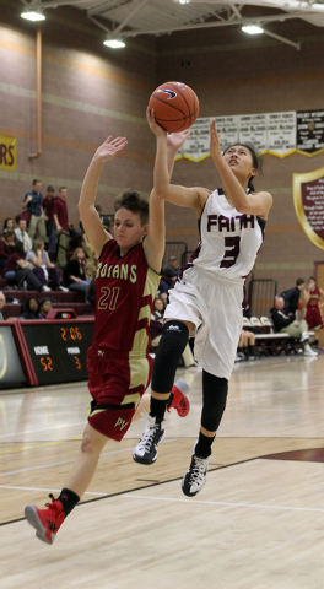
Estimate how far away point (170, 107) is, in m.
3.801
